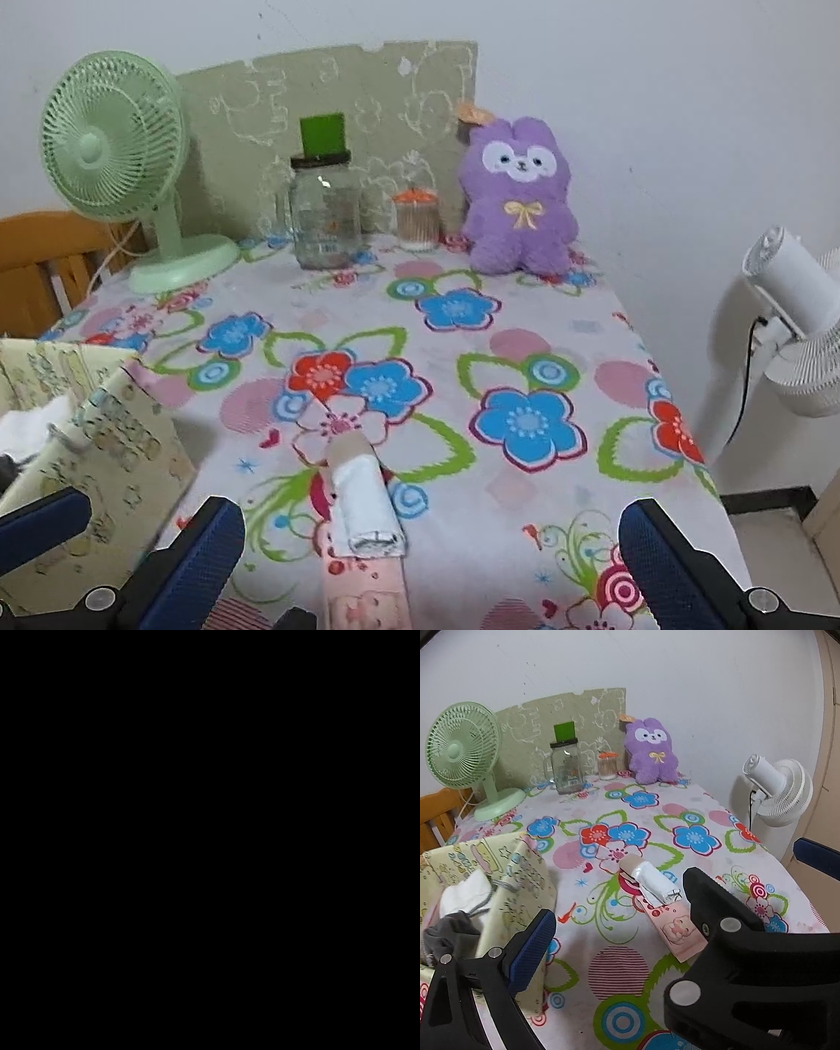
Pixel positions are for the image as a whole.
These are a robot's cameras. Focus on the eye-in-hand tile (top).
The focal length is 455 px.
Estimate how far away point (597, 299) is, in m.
0.469
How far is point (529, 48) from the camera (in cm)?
48.1
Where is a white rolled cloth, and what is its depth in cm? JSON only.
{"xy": [364, 502], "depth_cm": 22.4}
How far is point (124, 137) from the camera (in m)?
0.359
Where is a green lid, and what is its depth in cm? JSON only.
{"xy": [323, 136], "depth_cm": 45.0}
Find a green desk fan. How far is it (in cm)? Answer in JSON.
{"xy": [118, 149], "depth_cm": 36.4}
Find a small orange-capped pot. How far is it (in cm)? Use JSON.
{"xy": [416, 219], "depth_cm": 55.3}
